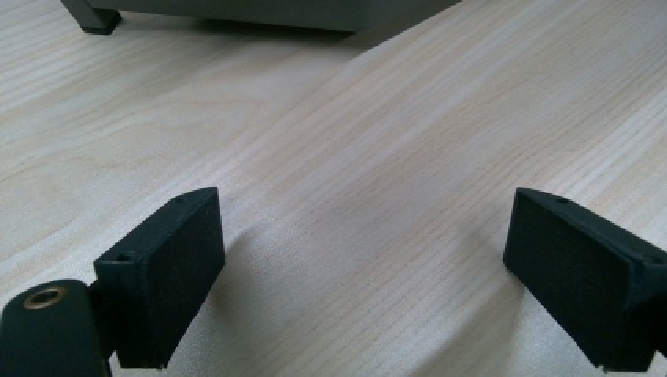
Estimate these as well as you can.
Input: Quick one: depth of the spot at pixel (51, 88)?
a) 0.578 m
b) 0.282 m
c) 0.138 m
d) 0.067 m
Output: c
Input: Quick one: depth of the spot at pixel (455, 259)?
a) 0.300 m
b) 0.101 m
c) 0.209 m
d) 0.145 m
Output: b
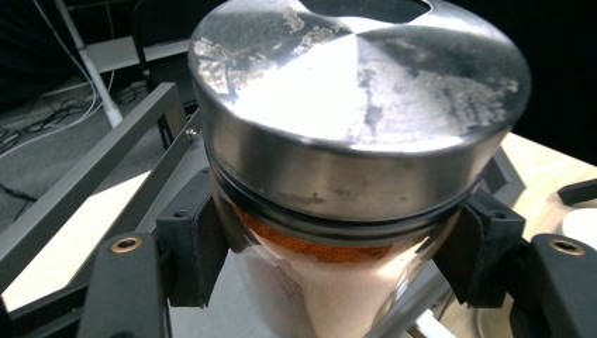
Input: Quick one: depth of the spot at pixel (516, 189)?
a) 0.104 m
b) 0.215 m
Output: b
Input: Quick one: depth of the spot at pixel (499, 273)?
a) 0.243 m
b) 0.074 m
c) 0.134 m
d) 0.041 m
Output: b
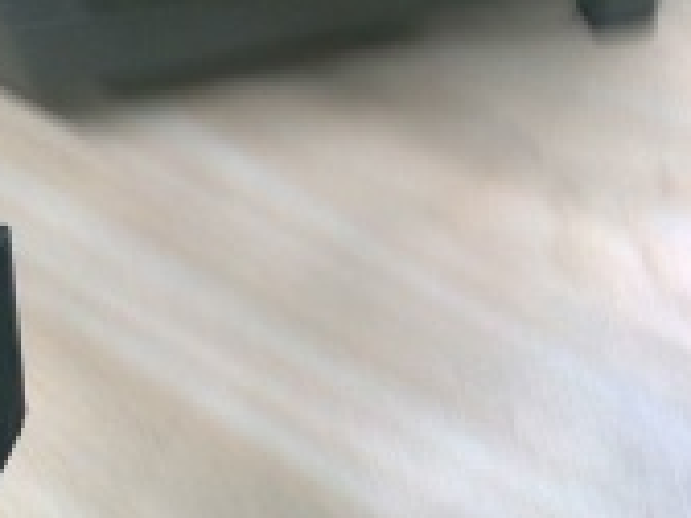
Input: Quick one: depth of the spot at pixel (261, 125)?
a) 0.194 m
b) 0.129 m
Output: b
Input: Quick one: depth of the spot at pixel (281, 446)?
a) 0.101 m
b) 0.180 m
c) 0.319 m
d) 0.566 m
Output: a
